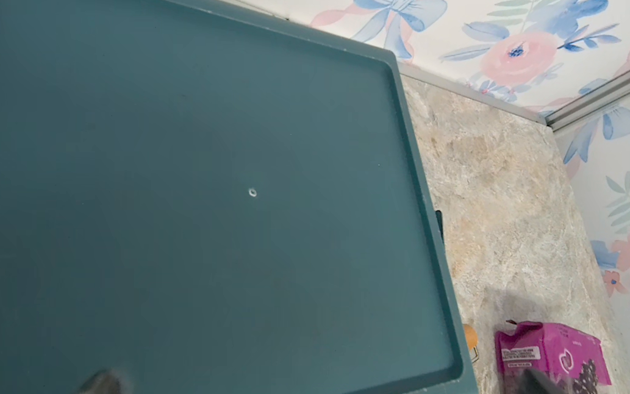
> Can you tell how far the spot at pixel (99, 386) is from the camera in mm?
about 91 mm
> Which is more close to camera, the spot at pixel (57, 311) or the spot at pixel (210, 249)?
the spot at pixel (57, 311)
> Give me the difference in range between the spot at pixel (489, 368) and the spot at pixel (340, 348), the first being farther. I need it in mm.
about 340 mm
